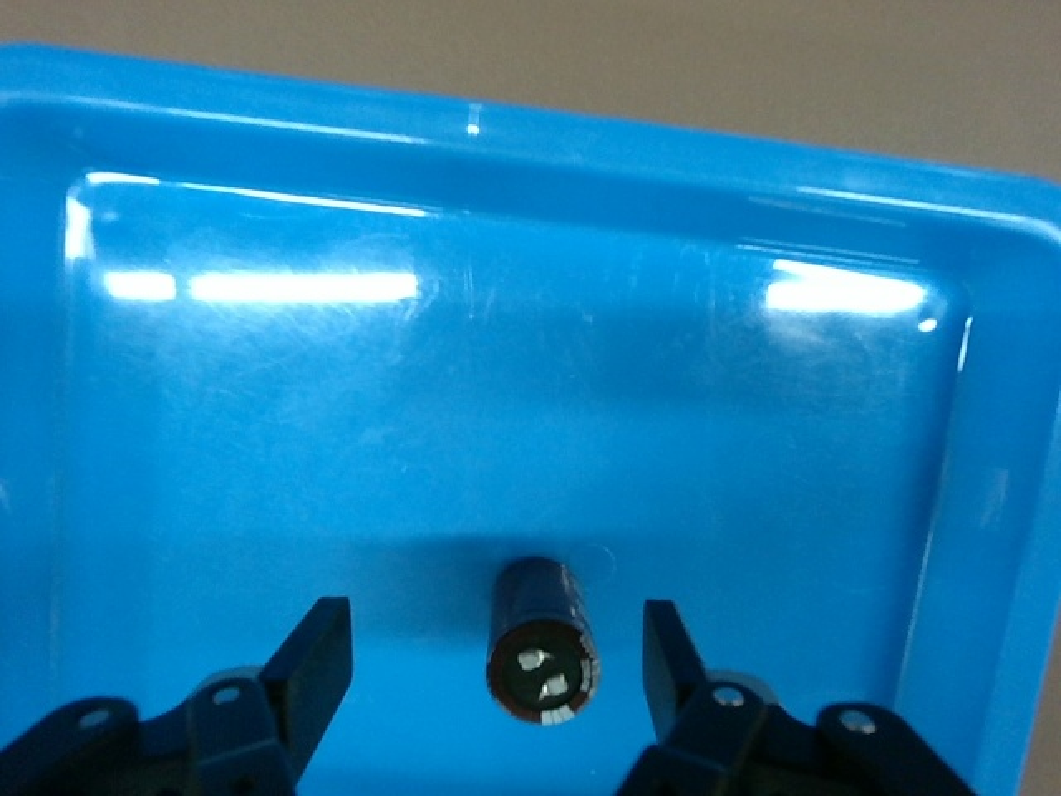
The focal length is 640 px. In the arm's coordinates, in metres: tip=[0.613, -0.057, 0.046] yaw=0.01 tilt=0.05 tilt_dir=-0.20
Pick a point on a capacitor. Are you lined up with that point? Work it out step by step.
Capacitor: at (542, 664)
Where the gripper would land: (495, 648)
Gap right in the picture ≈ 0.012 m
Gap up in the picture ≈ -0.003 m
Picture right, in the arm's axes = (cos(yaw), sin(yaw)) = (cos(0.01), sin(0.01)) = (1.000, 0.010)
Picture up, in the arm's axes = (-sin(yaw), cos(yaw)) = (-0.010, 1.000)
Move = gap right × picture right + gap up × picture up = 0.012 × (1.000, 0.010) + (-0.003) × (-0.010, 1.000) = (0.012, -0.003) m
New position = tip + move = (0.613, -0.057) + (0.012, -0.003) = (0.625, -0.060) m
Length of the move = √(0.012² + (-0.003)²) = 0.012 m
Lined up (within 0.02 m)? 0.012 < 0.02, so yes
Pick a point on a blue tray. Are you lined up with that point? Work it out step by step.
Blue tray: at (373, 347)
Where the gripper would land: (495, 648)
Gap right in the picture ≈ -0.036 m
Gap up in the picture ≈ 0.077 m
Picture right, in the arm's axes = (cos(yaw), sin(yaw)) = (cos(0.01), sin(0.01)) = (1.000, 0.010)
Picture up, in the arm's axes = (-sin(yaw), cos(yaw)) = (-0.010, 1.000)
Move = gap right × picture right + gap up × picture up = -0.036 × (1.000, 0.010) + 0.077 × (-0.010, 1.000) = (-0.037, 0.077) m
New position = tip + move = (0.613, -0.057) + (-0.037, 0.077) = (0.576, 0.020) m
Length of the move = √((-0.037)² + 0.077²) = 0.085 m
Lined up (within 0.02 m)? 0.085 ≥ 0.02, so no
